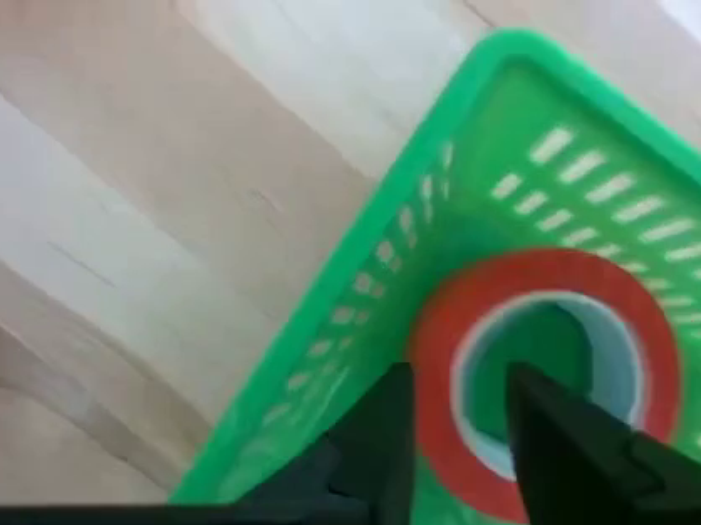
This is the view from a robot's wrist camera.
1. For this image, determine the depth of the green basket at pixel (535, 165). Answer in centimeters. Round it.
Approximately 11cm
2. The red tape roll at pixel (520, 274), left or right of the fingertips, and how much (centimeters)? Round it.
1cm right
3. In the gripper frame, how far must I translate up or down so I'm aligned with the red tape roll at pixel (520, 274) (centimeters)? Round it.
2cm up
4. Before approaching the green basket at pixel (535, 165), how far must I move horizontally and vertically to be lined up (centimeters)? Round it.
1cm right; 4cm up
